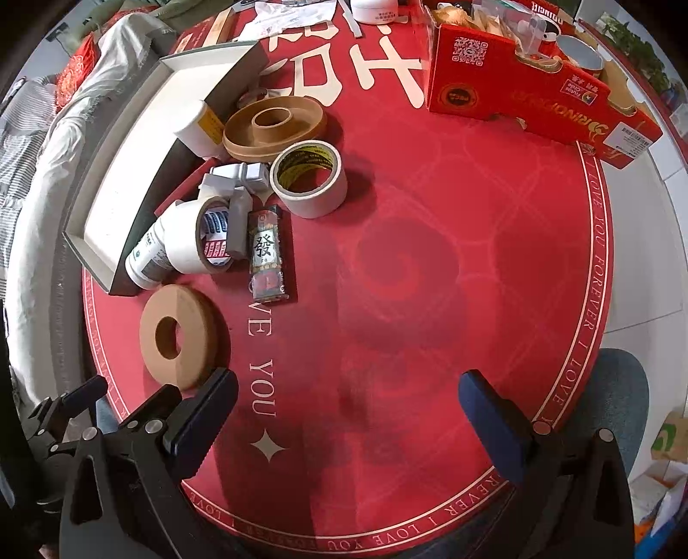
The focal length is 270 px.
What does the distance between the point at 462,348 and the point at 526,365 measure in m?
0.053

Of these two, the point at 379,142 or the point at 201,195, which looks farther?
the point at 379,142

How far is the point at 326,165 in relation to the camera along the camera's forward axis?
178mm

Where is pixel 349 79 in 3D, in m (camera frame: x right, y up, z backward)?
(0.002, 0.207, -0.194)

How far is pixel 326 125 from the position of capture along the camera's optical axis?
0.572 feet

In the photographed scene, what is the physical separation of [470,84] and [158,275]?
0.930ft

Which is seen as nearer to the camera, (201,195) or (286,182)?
(201,195)

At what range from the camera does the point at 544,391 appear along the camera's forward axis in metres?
0.143

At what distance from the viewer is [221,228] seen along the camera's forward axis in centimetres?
18.0

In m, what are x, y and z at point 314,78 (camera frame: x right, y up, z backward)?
(-0.032, 0.217, -0.200)

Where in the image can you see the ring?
[181,336]

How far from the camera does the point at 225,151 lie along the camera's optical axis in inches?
7.26

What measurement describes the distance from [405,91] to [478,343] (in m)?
0.219

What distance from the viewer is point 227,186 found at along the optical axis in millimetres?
154

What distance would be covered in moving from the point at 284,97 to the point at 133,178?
161 millimetres

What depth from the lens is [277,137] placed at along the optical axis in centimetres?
17.1

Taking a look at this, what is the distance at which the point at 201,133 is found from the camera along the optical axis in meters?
0.153
